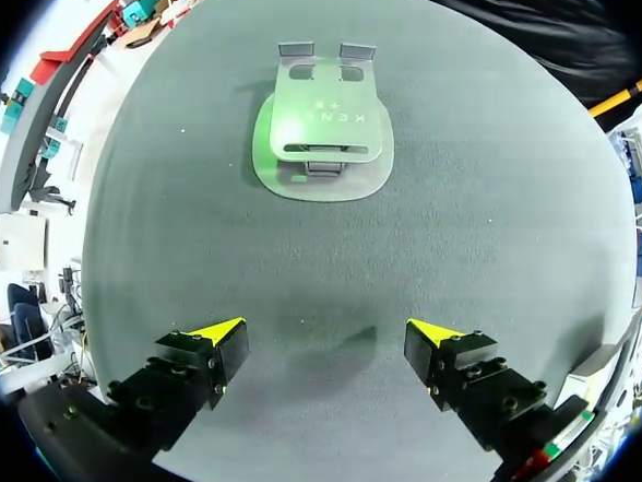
The spot at pixel <453, 300> is less than 85 mm from camera, true? Write 1 for yes and 0 for no.
0
Range to the spot at pixel <339, 282>?
122 mm
Depth of the spot at pixel <510, 314> from the viewer?
122 mm
distance camera the spot at pixel <353, 287>
122 mm
distance camera the spot at pixel <370, 357>
120 mm
From the camera, how far is the spot at pixel <293, 130>?
106 mm
How distant is the spot at pixel <453, 300> from the spot at pixel <293, 130>?
134 mm
The spot at pixel <455, 213> is how far from the camera?
125 mm
